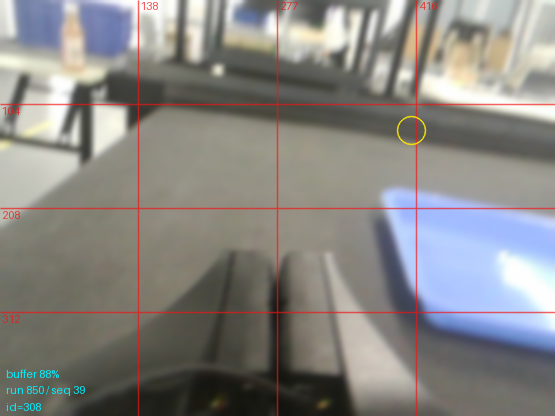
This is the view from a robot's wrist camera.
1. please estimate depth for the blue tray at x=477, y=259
48.6 cm
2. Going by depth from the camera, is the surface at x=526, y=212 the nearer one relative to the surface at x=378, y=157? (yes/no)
yes
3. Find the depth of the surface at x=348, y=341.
7.9 cm
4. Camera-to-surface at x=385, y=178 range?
71.7 cm
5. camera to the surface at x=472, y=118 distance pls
97.0 cm
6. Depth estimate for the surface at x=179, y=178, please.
58.3 cm
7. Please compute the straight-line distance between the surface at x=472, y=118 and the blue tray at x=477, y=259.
58.4 cm
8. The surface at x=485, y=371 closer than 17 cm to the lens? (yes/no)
no
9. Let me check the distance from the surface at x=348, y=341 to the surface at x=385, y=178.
66.5 cm
